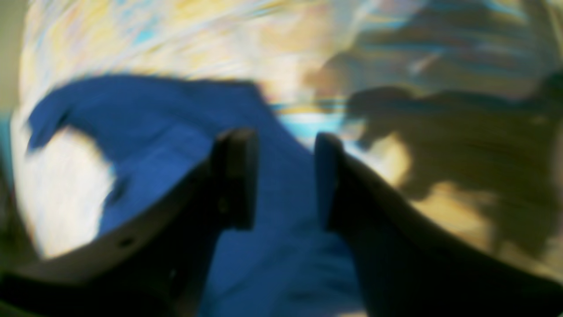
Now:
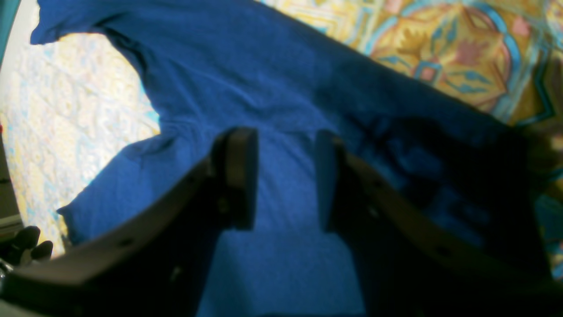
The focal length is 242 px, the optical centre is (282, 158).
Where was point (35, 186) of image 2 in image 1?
hidden
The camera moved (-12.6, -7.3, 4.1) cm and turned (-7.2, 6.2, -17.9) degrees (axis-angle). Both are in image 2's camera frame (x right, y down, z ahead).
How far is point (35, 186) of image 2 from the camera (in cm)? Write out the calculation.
Match in image 1: hidden, so can't triangulate
Estimated depth ≈ 63.3 cm
